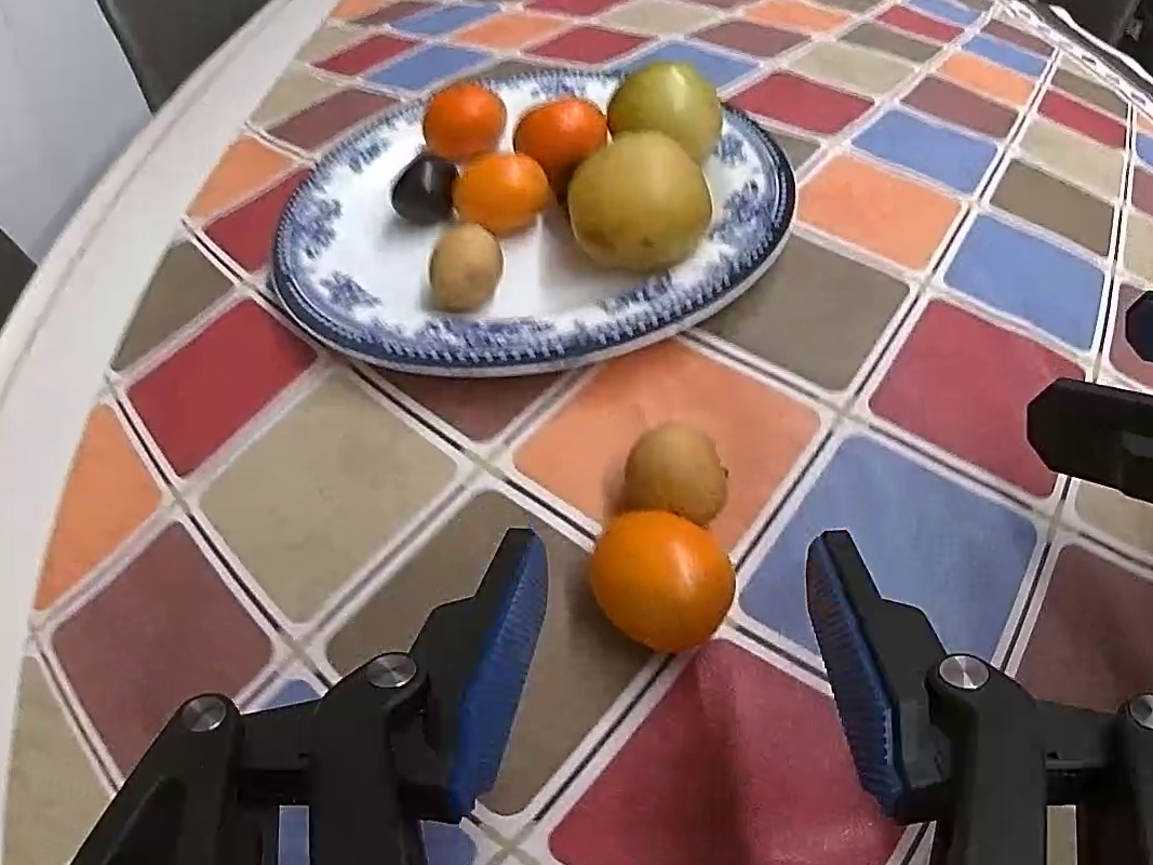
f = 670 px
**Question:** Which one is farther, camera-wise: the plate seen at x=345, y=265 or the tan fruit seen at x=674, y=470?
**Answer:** plate

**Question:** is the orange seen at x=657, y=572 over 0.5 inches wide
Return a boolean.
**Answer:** true

